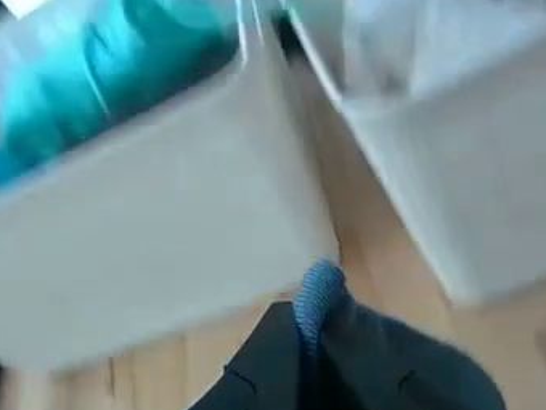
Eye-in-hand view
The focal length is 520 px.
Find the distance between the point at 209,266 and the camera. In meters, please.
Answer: ~0.392 m.
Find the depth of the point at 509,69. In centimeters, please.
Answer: ~21.6 cm.
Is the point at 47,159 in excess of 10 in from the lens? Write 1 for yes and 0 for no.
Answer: 1
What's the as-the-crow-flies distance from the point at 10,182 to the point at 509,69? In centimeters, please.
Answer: ~39.3 cm.
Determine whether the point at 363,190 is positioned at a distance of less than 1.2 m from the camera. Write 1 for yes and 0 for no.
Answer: 1
